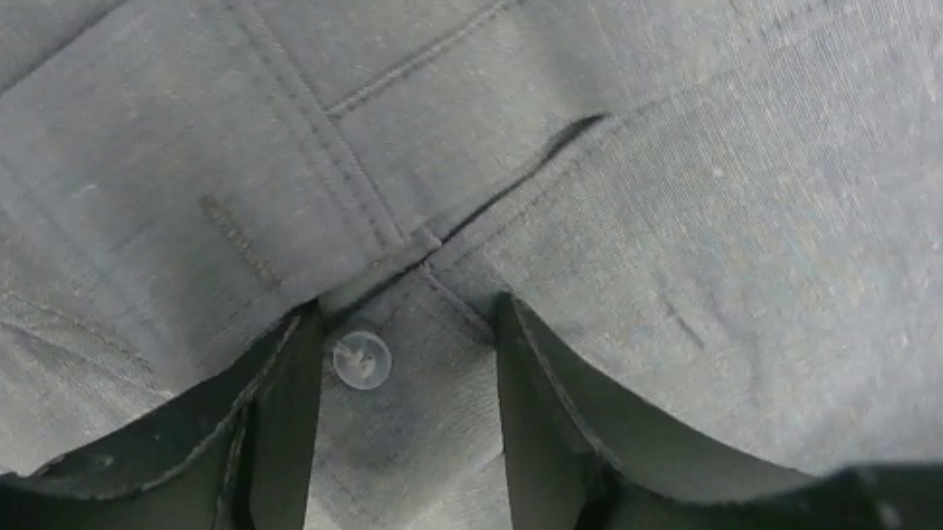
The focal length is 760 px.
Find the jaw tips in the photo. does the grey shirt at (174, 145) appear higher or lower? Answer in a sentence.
The grey shirt at (174, 145) is higher in the photo.

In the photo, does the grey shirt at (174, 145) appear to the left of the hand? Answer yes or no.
yes

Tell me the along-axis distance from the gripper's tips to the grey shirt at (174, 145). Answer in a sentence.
Only counting the approach direction, the grey shirt at (174, 145) is forward of the fingertip plane by 1.2 centimeters.

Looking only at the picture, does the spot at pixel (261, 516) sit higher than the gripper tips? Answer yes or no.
No.

